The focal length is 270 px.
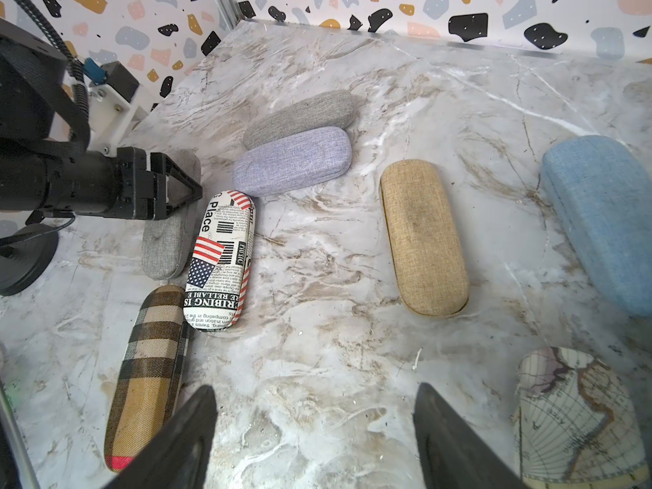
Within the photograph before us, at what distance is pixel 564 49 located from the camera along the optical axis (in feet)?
1.246

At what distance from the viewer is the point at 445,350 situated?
241mm

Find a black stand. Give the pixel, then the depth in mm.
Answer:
(23, 258), 404 mm

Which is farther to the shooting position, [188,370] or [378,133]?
[378,133]

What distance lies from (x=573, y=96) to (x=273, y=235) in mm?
380

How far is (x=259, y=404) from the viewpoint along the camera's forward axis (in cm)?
25.4

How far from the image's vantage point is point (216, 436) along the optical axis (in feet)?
0.820

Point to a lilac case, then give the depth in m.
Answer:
(294, 161), 0.339 m

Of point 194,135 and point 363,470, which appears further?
point 194,135

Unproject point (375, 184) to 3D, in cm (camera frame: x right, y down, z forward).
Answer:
(5.9, -6.8, 33.4)

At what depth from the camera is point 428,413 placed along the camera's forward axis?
0.279 feet

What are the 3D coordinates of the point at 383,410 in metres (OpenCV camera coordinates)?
(0.047, 0.129, 0.232)

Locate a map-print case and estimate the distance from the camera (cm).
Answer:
(572, 419), 17.7 cm

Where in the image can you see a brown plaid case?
[149, 368]

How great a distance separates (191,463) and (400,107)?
1.340 ft

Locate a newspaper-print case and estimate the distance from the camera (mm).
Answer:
(221, 262), 300 mm

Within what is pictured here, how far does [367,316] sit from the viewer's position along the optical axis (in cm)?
26.8

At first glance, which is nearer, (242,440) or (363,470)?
(363,470)

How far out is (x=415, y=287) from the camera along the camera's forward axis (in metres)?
0.240

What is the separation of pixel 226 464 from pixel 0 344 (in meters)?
0.388

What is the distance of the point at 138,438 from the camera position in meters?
0.231

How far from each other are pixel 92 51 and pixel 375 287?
0.640 meters
